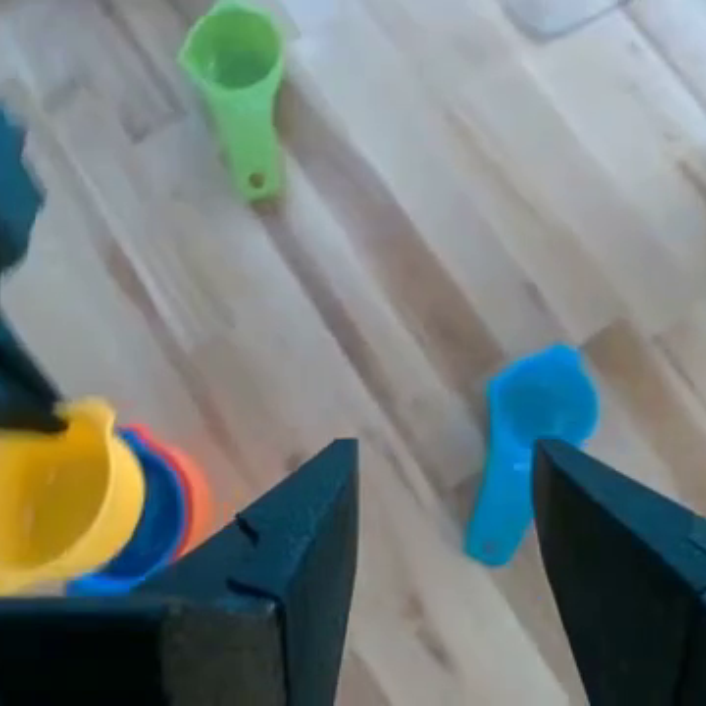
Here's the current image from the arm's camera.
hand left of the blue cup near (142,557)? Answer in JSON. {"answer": false}
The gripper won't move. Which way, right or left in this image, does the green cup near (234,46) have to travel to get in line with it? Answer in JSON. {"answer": "right"}
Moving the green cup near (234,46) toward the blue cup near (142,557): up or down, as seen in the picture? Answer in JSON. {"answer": "down"}
